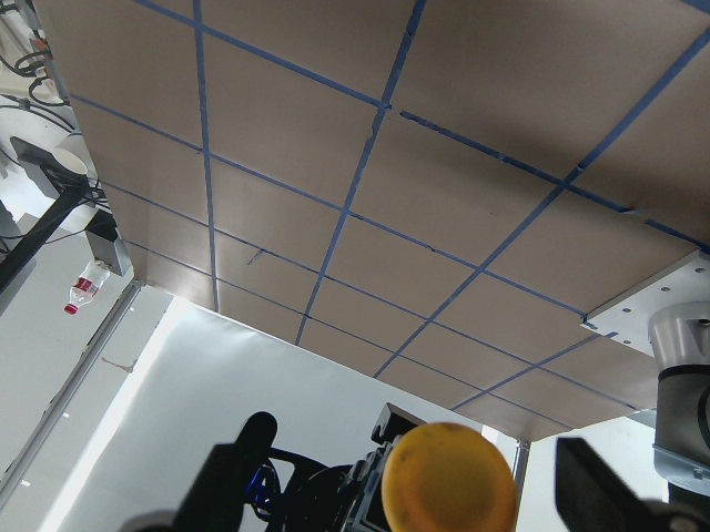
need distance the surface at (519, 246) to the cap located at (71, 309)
120.0 centimetres.
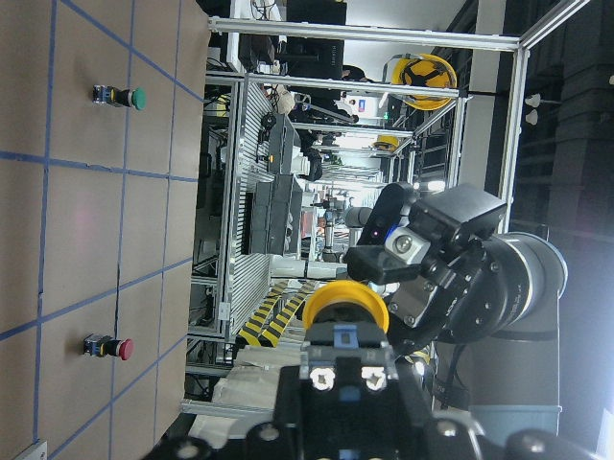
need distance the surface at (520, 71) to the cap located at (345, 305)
122.5 centimetres.
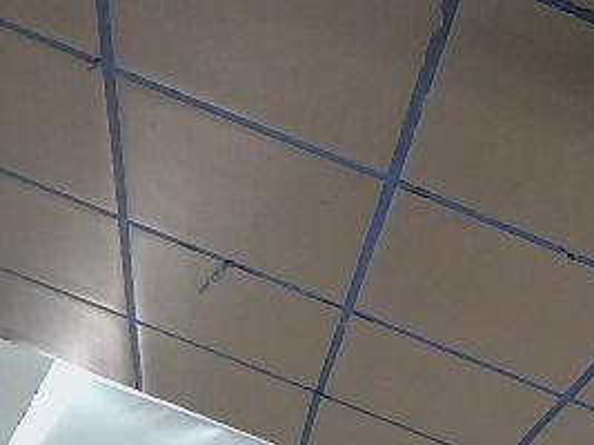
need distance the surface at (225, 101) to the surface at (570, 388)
44.8 centimetres.
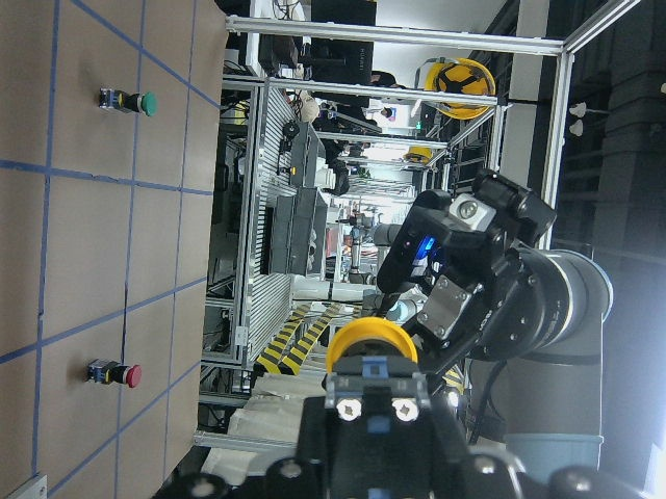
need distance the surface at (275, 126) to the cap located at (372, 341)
201.9 centimetres.
